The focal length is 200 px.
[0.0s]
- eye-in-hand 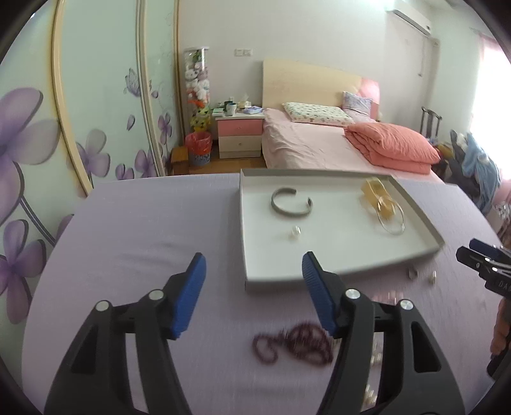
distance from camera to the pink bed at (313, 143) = 1.30 m
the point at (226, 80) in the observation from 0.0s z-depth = 1.75 m
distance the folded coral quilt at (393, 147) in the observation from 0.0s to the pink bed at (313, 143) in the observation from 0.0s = 0.58 m
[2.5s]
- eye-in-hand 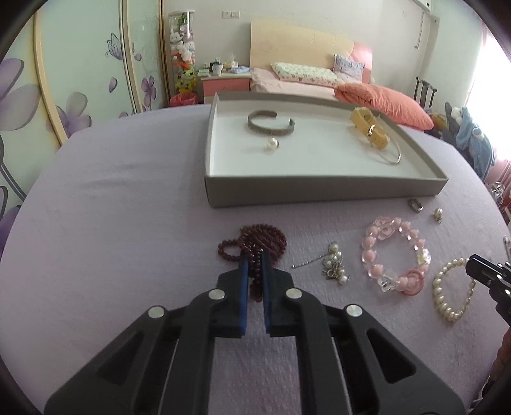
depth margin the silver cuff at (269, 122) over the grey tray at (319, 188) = 0.11 m
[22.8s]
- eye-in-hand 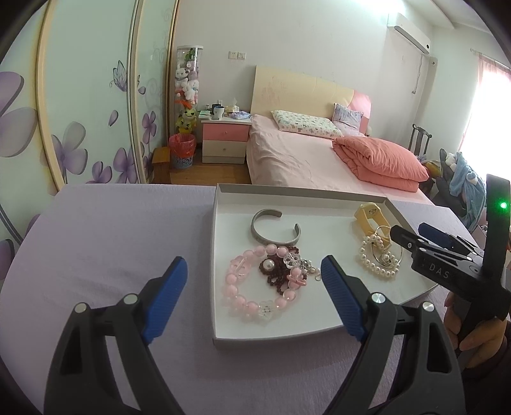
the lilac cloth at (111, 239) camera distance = 0.21 m
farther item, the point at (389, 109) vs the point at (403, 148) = The point at (389, 109)
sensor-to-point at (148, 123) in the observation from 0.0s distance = 1.14 m
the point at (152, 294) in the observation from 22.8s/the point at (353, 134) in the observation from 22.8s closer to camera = The point at (152, 294) in the observation from 22.8s
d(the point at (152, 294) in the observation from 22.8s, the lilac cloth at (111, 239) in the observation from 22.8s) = 0.19 m
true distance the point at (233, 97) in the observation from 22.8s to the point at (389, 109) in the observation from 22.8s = 2.15 m
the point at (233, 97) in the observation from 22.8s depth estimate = 1.83 m
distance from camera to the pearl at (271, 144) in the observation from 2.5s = 0.22 m
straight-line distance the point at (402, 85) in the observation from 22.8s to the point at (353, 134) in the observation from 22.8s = 1.41 m
